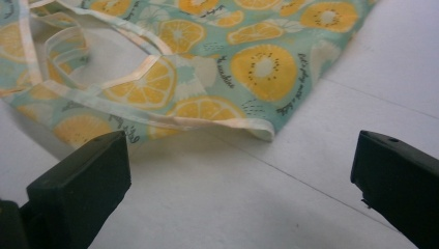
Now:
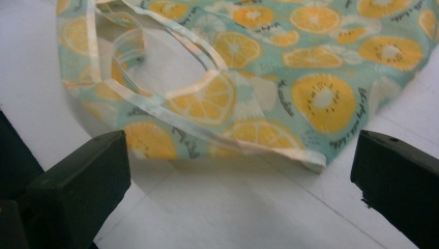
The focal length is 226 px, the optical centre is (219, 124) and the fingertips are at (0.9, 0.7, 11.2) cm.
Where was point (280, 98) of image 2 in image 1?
[219, 72]
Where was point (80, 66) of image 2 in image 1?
[17, 72]
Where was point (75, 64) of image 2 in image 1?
[10, 71]
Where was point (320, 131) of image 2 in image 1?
[264, 99]
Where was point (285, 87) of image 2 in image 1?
[224, 62]
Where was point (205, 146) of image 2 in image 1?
[144, 129]
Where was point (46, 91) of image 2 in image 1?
out of view
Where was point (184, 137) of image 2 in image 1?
[122, 123]
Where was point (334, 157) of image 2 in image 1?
[284, 123]
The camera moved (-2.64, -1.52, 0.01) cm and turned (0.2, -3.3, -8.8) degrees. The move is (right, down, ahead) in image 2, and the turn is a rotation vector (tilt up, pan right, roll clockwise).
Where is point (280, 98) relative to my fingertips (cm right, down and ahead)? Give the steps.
Match in image 1: (219, 72)
Lens distortion: small
Corrected for the turn = (219, 72) rotated by (-0.2, 3.3, 8.8) degrees = (240, 74)
Parallax in x = 240 - 280 = -40 px
Pixels from centre = 240 - 219 = 21 px
Depth = (focal length * move right - pixels from centre * move ahead) / parallax = (226 * (-2.64) - 21 * 0.01) / (-40) = (-596.64 - 0.21) / (-40) = -596.85 / (-40) = 14.9 cm
Right of the camera = (x - centre x) * depth / focal length = (280 - 219) * 14.9 / 226 = 4.0 cm
Down from the camera = (y - centre y) * depth / focal length = (98 - 124) * 14.9 / 226 = -1.7 cm
From the fingertips = (right, down, depth) - fingertips = (4.0, -1.7, 14.9) - (0.9, 0.7, 11.2) = (3.1, -2.4, 3.7) cm
Is that point where the fingertips would close? no
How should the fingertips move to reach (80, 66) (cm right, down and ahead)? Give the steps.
Match in image 1: (17, 72)
Lens distortion: small
Corrected for the turn = (17, 72) rotated by (-0.2, 3.3, 8.8) degrees = (49, 47)
Parallax in x = 49 - 80 = -31 px
Pixels from centre = 49 - 219 = -170 px
Depth = (focal length * move right - pixels from centre * move ahead) / parallax = (226 * (-2.64) - (-170) * 0.01) / (-31) = (-596.64 - (-1.7)) / (-31) = -594.94 / (-31) = 19.2 cm
Right of the camera = (x - centre x) * depth / focal length = (80 - 219) * 19.2 / 226 = -11.8 cm
Down from the camera = (y - centre y) * depth / focal length = (66 - 124) * 19.2 / 226 = -4.9 cm
From the fingertips = (right, down, depth) - fingertips = (-11.8, -4.9, 19.2) - (0.9, 0.7, 11.2) = (-12.7, -5.6, 8.0) cm
Is that point where the fingertips would close? no
